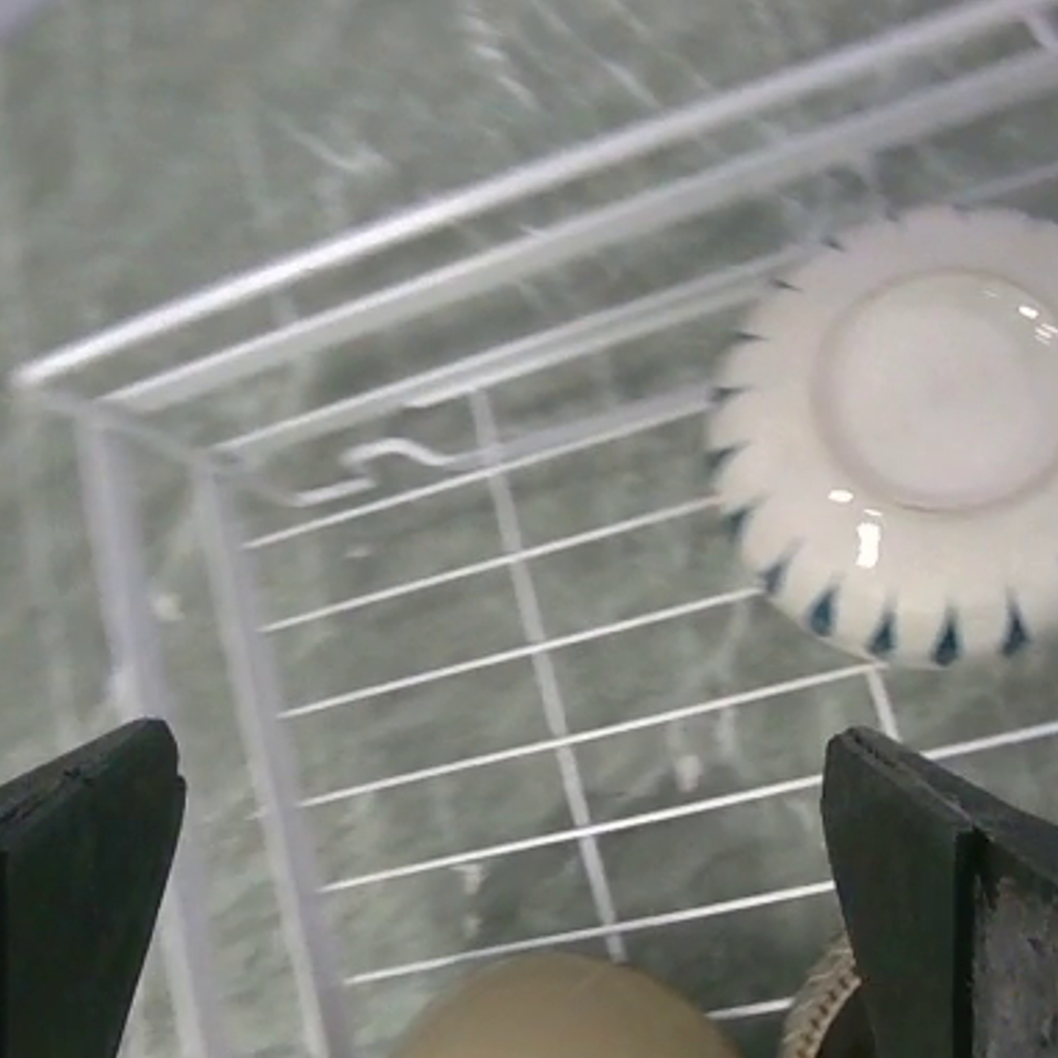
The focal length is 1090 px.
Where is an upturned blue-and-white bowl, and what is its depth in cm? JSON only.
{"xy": [945, 427], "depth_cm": 23.0}
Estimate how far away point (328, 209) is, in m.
0.390
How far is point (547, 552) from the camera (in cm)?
32.4
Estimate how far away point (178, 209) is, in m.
0.407
